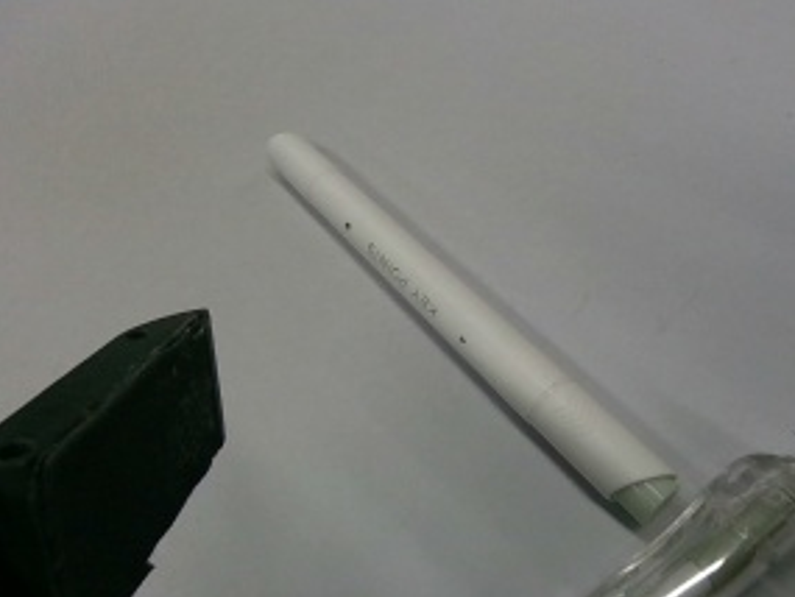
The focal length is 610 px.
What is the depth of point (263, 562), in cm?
12.6
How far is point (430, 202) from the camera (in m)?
0.172
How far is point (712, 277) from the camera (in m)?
0.142
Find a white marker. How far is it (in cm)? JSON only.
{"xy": [595, 444], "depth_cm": 11.9}
